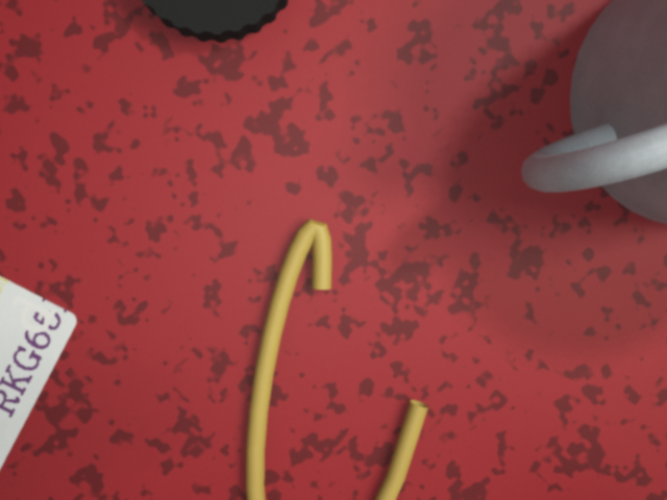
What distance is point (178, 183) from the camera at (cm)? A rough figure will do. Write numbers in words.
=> Twenty-three centimetres
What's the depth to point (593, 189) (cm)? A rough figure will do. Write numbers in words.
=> Twenty-four centimetres
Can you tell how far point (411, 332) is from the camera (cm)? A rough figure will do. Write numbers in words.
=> Twenty-four centimetres
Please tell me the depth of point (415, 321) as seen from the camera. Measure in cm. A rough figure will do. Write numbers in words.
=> Twenty-four centimetres
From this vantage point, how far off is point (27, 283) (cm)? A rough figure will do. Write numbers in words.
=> Twenty-three centimetres
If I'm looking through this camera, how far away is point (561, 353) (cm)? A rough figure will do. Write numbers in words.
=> Twenty-five centimetres
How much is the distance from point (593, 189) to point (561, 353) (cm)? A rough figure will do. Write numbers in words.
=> Six centimetres
